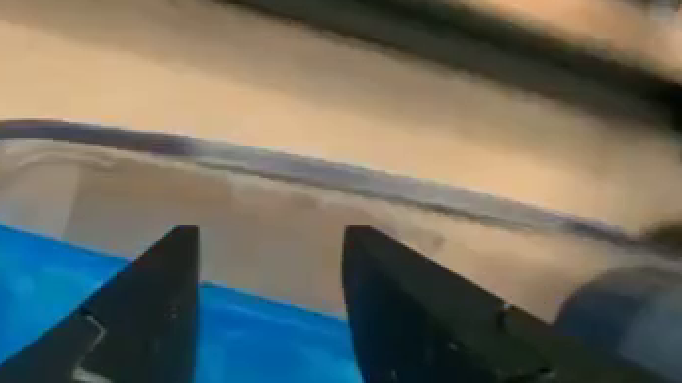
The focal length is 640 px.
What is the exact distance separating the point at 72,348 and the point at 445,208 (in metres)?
0.195

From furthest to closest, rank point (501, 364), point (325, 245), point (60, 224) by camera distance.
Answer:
point (325, 245)
point (60, 224)
point (501, 364)

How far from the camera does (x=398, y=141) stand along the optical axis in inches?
9.20

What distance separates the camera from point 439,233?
24.7cm

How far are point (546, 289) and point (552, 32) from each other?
100 mm

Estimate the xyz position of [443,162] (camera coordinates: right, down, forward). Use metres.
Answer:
(0.036, -0.011, 0.243)

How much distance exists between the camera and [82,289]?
0.185 meters

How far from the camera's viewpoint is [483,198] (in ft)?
0.831

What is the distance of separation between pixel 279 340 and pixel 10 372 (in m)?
0.169

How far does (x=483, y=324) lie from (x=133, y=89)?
0.147 metres

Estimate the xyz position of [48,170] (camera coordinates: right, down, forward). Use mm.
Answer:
(-88, -6, 181)

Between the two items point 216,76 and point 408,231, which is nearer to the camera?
point 216,76

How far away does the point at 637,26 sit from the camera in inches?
10.56

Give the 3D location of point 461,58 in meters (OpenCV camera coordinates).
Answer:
(0.042, -0.048, 0.239)

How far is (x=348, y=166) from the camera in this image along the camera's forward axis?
0.226 metres

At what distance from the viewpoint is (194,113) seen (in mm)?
199

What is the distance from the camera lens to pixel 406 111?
23.4 centimetres

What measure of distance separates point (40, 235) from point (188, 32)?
7.8 cm

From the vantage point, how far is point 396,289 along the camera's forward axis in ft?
0.277

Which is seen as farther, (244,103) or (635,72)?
(635,72)

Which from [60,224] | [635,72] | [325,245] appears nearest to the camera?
[60,224]

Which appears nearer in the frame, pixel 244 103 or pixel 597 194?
pixel 244 103

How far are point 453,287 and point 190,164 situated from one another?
0.439 feet
